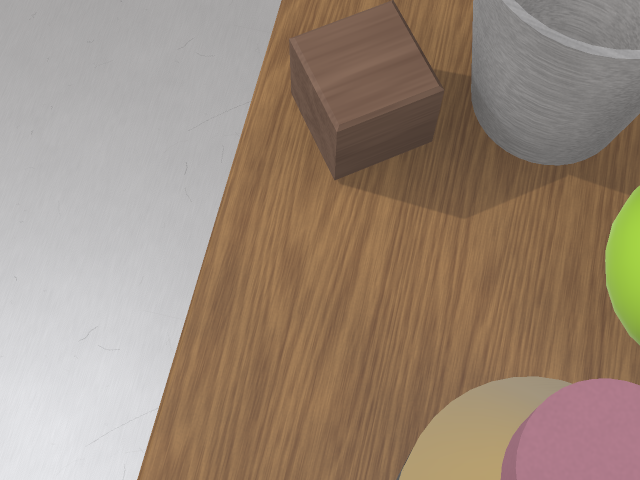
Between the spot at column 136, row 118 and the cube at column 364, row 89, the one that lies farther from the camera is the spot at column 136, row 118.
Of the spot at column 600, row 109 and the spot at column 593, row 181, nearest the camera position is the spot at column 600, row 109.
The distance from the camera to the spot at column 612, row 142 is 36 cm.
In this image, the spot at column 419, row 27 is behind the spot at column 157, row 453 by roughly 6 cm.
The distance separating the cube at column 364, row 89 and the spot at column 593, row 181 is roughly 10 cm.
